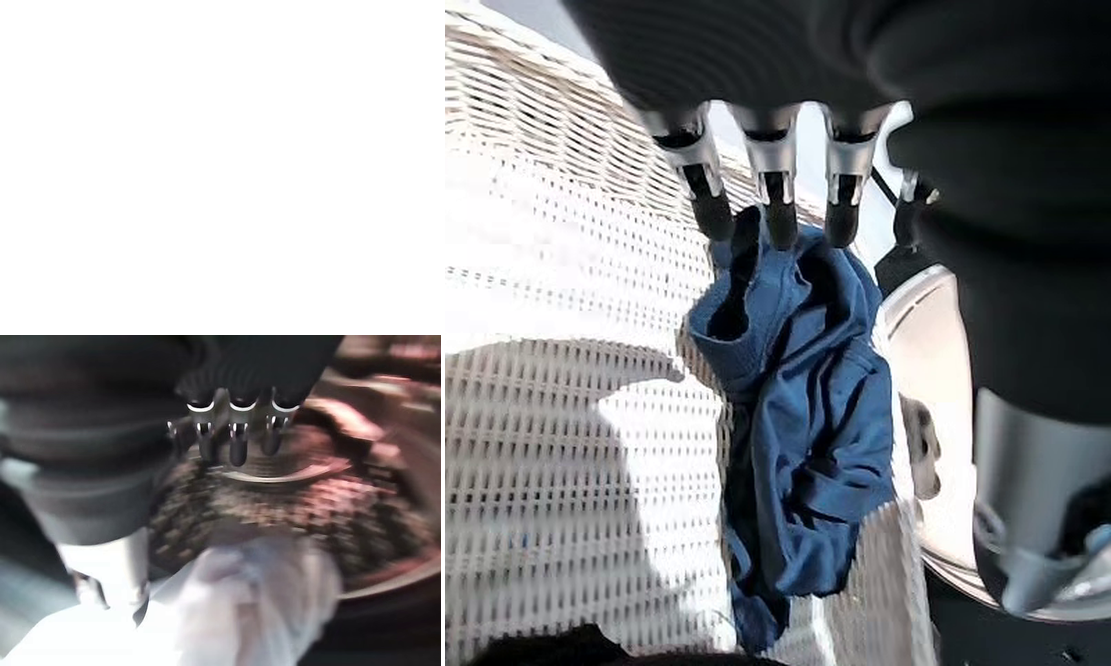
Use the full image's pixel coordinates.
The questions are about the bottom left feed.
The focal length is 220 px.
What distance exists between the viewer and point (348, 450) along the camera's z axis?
20.5 cm

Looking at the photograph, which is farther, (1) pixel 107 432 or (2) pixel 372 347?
(2) pixel 372 347

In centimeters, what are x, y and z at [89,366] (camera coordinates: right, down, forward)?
(-2.2, -2.7, 4.1)

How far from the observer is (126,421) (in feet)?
0.167

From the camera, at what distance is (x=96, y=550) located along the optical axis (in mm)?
75

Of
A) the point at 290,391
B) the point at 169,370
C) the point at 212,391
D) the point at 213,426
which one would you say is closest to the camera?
the point at 169,370

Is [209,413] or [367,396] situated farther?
[367,396]

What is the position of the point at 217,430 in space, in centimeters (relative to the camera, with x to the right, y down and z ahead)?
(0.8, -9.4, 25.4)

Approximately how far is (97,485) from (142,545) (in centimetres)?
3.2

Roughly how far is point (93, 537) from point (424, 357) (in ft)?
0.906

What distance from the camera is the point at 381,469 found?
192 mm

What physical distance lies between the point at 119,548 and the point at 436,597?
218mm

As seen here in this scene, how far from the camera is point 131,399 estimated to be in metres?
0.048

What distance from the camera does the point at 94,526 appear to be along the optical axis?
6.7cm

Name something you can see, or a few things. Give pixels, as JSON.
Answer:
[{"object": "white garment", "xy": [248, 611]}]

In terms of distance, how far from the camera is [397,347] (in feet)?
0.605

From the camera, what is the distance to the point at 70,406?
0.146 ft
